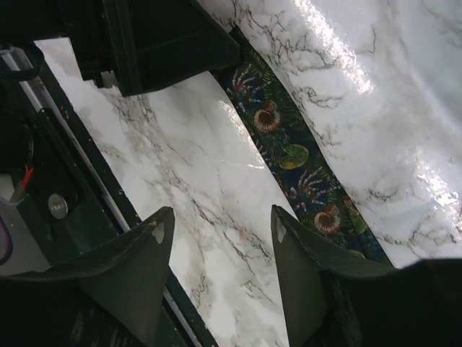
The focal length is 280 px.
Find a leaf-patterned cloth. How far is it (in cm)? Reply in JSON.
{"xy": [325, 209], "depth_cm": 21.1}
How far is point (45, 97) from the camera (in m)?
0.312
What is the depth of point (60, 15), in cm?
13.4
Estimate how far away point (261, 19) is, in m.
0.211
